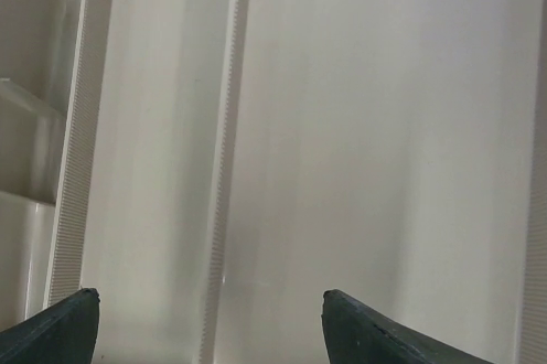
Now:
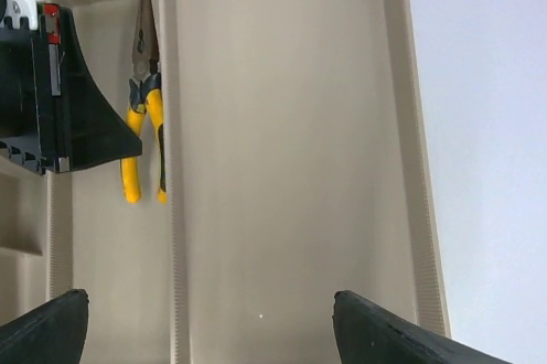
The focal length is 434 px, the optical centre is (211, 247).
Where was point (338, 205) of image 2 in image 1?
[403, 186]
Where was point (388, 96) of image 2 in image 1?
[479, 43]
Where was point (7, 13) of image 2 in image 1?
out of view
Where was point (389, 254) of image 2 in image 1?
[468, 252]
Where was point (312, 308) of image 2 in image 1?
hidden
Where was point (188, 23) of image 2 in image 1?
out of view
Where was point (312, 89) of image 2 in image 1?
[376, 33]
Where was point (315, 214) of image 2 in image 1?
[374, 197]
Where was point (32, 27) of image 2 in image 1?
out of view
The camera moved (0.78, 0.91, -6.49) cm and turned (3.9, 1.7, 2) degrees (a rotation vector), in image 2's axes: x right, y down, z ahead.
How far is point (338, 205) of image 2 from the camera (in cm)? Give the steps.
Same point in image 1: (403, 186)
Lens distortion: small
Corrected for the turn = (403, 186) rotated by (-3.9, -1.7, -2) degrees = (385, 210)
Disparity in x = 385 - 338 = 47 px
Pixels from centre = 385 - 211 = 174 px
Depth = (focal length · move right - pixels from centre · move ahead) / disparity = (434 · 0.78 - 174 · (-6.49)) / 47 = (338.52 - (-1129.26)) / 47 = 1467.78 / 47 = 31.2 cm
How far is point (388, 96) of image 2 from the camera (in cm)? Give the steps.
Same point in image 1: (479, 43)
Lens distortion: small
Corrected for the turn = (479, 43) rotated by (-3.9, -1.7, -2) degrees = (448, 73)
Disparity in x = 448 - 388 = 60 px
Pixels from centre = 448 - 211 = 237 px
Depth = (focal length · move right - pixels from centre · move ahead) / disparity = (434 · 0.78 - 237 · (-6.49)) / 60 = (338.52 - (-1538.13)) / 60 = 1876.65 / 60 = 31.3 cm
